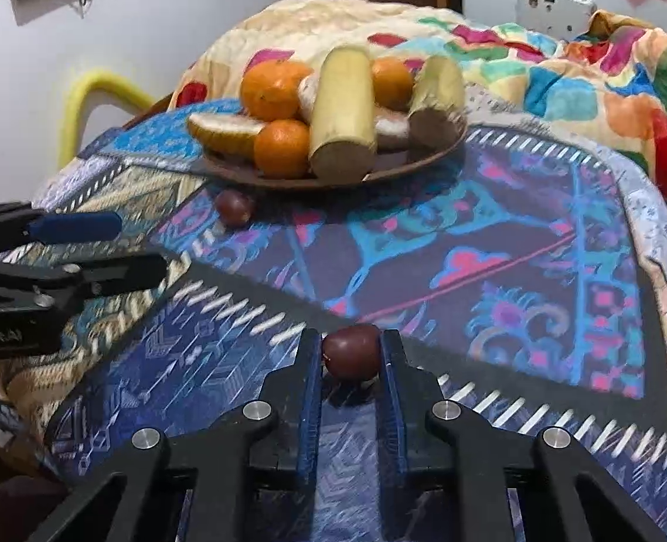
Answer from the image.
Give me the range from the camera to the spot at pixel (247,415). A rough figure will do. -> 7 centimeters
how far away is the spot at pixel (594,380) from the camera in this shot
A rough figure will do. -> 11 centimeters
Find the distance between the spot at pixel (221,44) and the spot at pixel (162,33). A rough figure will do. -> 88 centimeters
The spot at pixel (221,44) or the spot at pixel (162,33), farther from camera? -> The spot at pixel (162,33)
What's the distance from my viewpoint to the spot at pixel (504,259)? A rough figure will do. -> 16 centimeters
